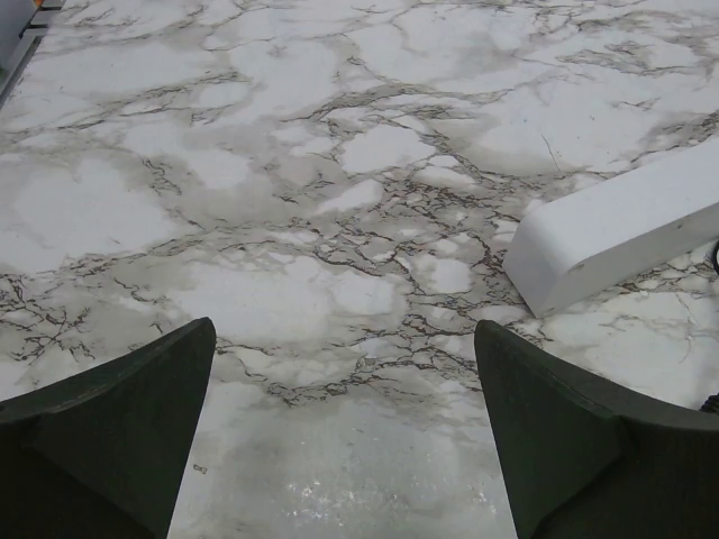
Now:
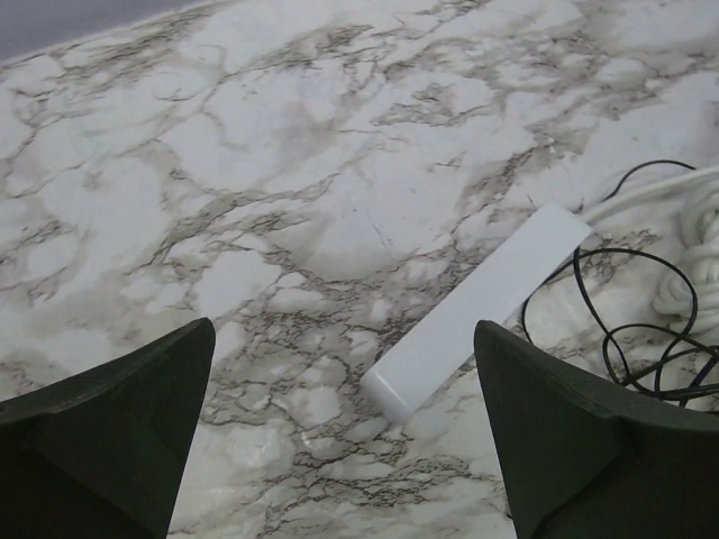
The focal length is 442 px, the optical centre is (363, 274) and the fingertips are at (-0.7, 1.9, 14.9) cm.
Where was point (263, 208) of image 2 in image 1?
[430, 100]
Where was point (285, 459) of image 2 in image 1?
[395, 316]
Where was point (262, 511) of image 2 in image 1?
[353, 358]
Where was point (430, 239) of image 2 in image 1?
[606, 161]
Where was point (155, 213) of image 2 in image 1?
[325, 84]
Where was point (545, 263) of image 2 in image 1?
out of view
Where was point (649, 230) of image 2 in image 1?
out of view
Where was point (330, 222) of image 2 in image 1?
[497, 125]
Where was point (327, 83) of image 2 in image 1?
[517, 23]
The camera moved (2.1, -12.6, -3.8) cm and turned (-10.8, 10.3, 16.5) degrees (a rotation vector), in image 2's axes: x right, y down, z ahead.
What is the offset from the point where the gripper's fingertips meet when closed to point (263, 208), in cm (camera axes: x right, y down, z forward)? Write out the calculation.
Same point in image 1: (430, 100)
Lens distortion: small
Without the rotation = (430, 100) rotated by (10.8, -10.3, -16.5) degrees = (283, -6)
Disparity in y = -6 - 208 = -214 px
Pixels from centre = -6 - 274 = -280 px
Depth = (focal length * move down - pixels from centre * move ahead) / disparity = (442 * (-12.6) - (-280) * (-3.8)) / (-214) = (-5569.2 - 1064) / (-214) = -6633.2 / (-214) = 31.0 cm
Right of the camera = (x - centre x) * depth / focal length = (263 - 363) * 31.0 / 442 = -7.0 cm
Down from the camera = (y - centre y) * depth / focal length = (208 - 274) * 31.0 / 442 = -4.6 cm
Offset = (right, down, depth) - fingertips = (-7.0, -4.6, 31.0) - (-0.7, 1.9, 14.9) = (-6.3, -6.5, 16.1) cm
Would the fingertips close on that exact spot? no
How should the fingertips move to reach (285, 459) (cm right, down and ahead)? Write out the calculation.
Same point in image 1: (395, 316)
Lens distortion: small
Without the rotation = (395, 316) rotated by (10.8, -10.3, -16.5) degrees = (315, 234)
Disparity in y = 234 - 459 = -225 px
Pixels from centre = 234 - 274 = -40 px
Depth = (focal length * move down - pixels from centre * move ahead) / disparity = (442 * (-12.6) - (-40) * (-3.8)) / (-225) = (-5569.2 - 152) / (-225) = -5721.2 / (-225) = 25.4 cm
Right of the camera = (x - centre x) * depth / focal length = (285 - 363) * 25.4 / 442 = -4.5 cm
Down from the camera = (y - centre y) * depth / focal length = (459 - 274) * 25.4 / 442 = 10.6 cm
Offset = (right, down, depth) - fingertips = (-4.5, 10.6, 25.4) - (-0.7, 1.9, 14.9) = (-3.8, 8.7, 10.5) cm
Would the fingertips close on that exact spot? no
